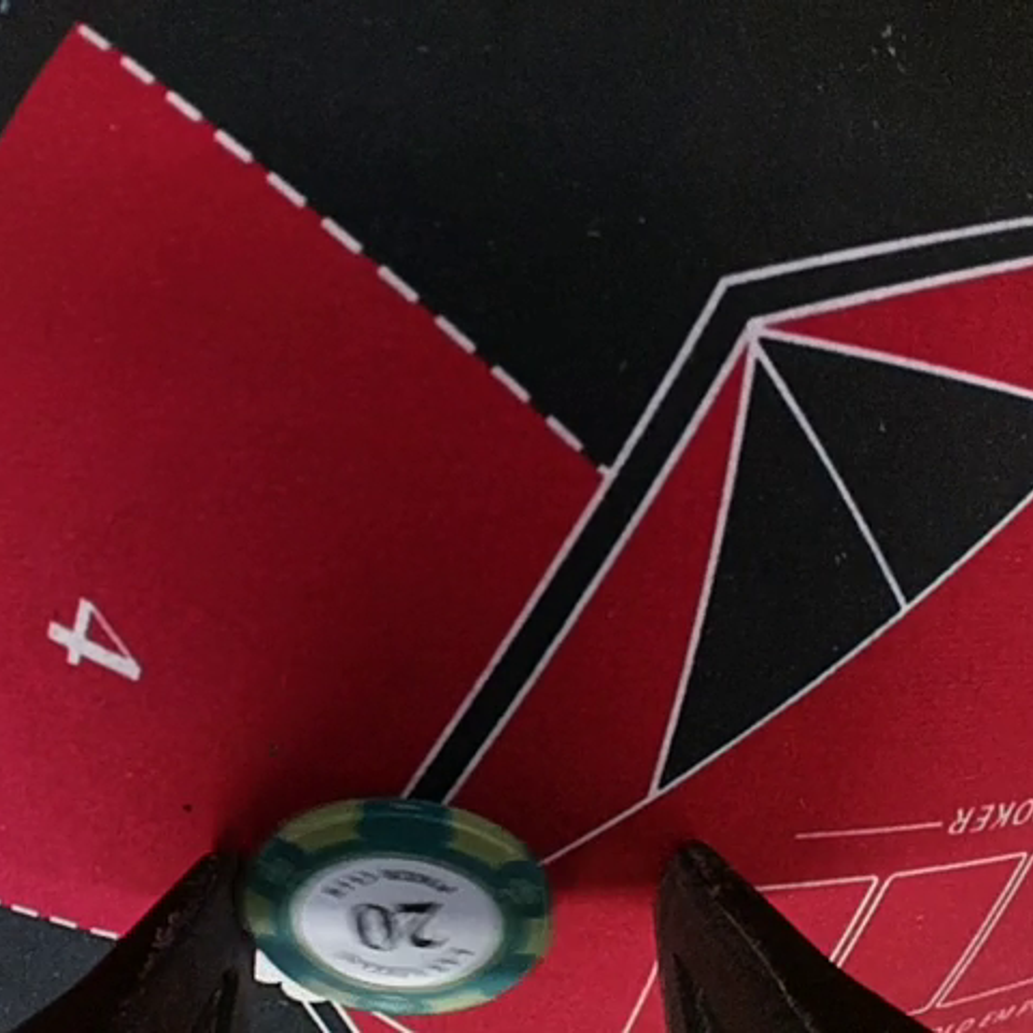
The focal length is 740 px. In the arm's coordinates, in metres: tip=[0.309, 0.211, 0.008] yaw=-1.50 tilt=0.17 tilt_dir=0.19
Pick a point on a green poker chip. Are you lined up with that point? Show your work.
Green poker chip: pixel (392, 935)
Going straight down, the gripper lands at: (454, 886)
Offset right in the image ≈ -0.008 m
Offset up in the image ≈ 0.001 m
Image right, in the arm's axes = (cos(yaw), sin(yaw)) = (cos(-1.50), sin(-1.50)) = (0.071, -0.997)
Image up, in the arm's axes = (-sin(yaw), cos(yaw)) = (0.997, 0.071)
Move = offset right * image right + offset up * image up = -0.008 * (0.071, -0.997) + 0.001 * (0.997, 0.071) = (0.000, 0.008) m
New position = tip + move = (0.309, 0.211) + (0.000, 0.008) = (0.309, 0.219) m
Length of the move = sqrt(0.000^2 + 0.008^2) = 0.008 m
Lined up (within 0.02 m)? 0.008 < 0.02, so yes
